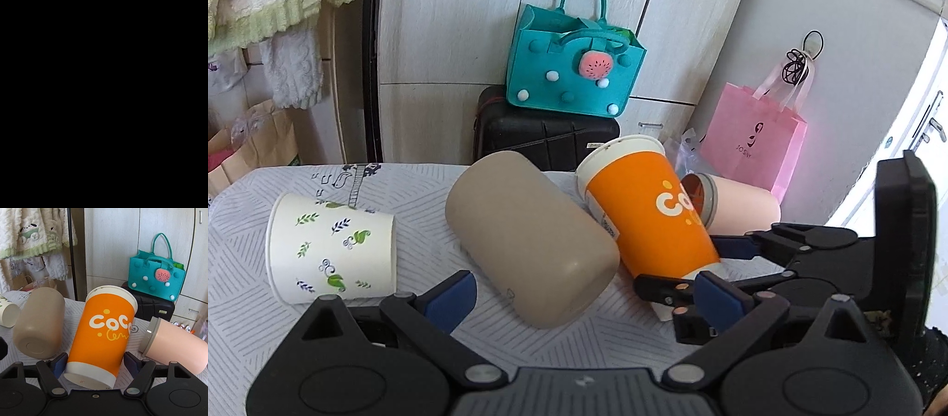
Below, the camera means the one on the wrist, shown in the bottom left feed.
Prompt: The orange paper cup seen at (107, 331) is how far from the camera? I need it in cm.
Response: About 13.8 cm.

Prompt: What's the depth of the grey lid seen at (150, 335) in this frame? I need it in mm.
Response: About 156 mm.

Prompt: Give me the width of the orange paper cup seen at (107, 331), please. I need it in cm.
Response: About 6.3 cm.

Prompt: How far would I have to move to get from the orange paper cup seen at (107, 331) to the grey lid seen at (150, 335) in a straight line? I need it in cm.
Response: About 6.4 cm.

